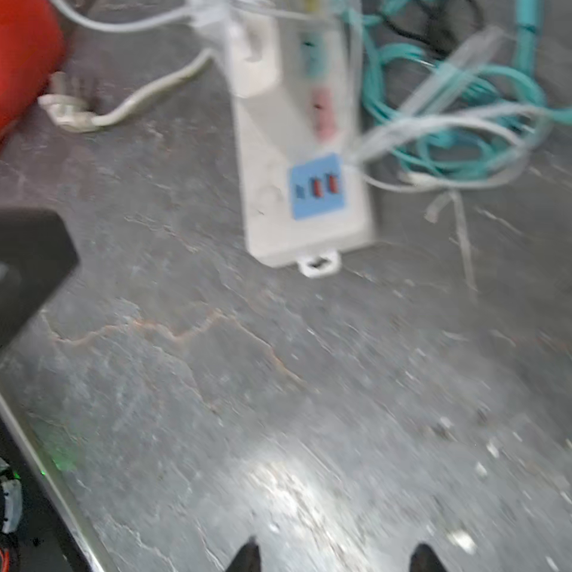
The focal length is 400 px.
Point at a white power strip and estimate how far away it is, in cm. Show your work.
Location: (309, 218)
Edge pixels: (238, 149), (356, 136)
Size in pixels = sqrt((356 - 238)^2 + (149 - 136)^2) = 119 px
Real size: about 7.8 cm
Distance from the camera = focal length * real size / size in pixels = 400 * 7.8 / 119 = 26.2 cm
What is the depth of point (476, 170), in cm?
24.6
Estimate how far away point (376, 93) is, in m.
0.264
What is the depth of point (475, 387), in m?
0.232
